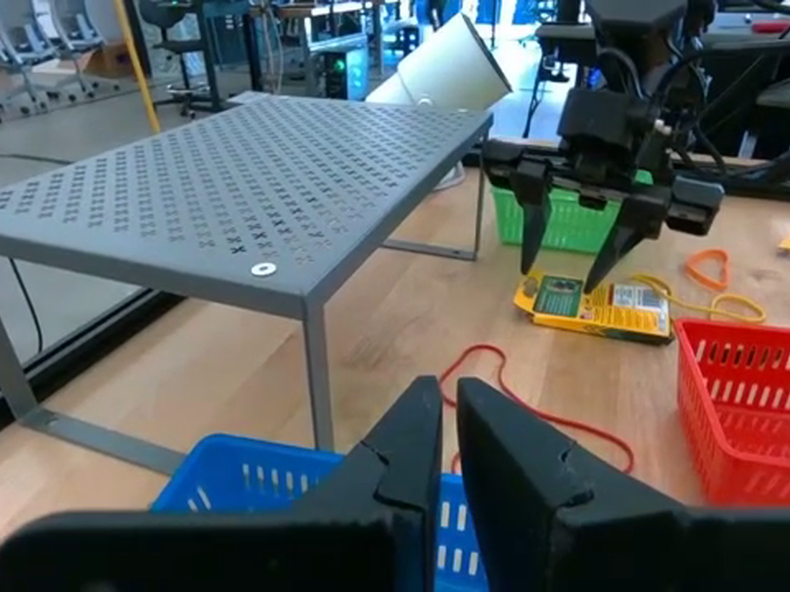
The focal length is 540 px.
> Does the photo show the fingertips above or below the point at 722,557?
above
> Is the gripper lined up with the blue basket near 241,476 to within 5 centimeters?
no
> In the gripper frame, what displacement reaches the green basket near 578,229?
right: 15.7 centimeters, down: 5.3 centimeters, forward: 40.3 centimeters
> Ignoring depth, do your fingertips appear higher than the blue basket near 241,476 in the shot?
yes
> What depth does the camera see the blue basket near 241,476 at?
23.6 centimeters
